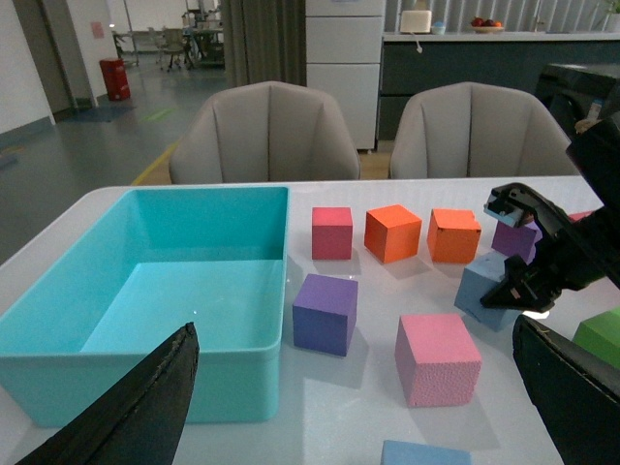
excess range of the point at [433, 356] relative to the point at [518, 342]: 23.7 cm
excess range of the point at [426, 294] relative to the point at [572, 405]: 43.1 cm
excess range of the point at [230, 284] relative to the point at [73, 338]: 12.2 cm
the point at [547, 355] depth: 8.5 cm
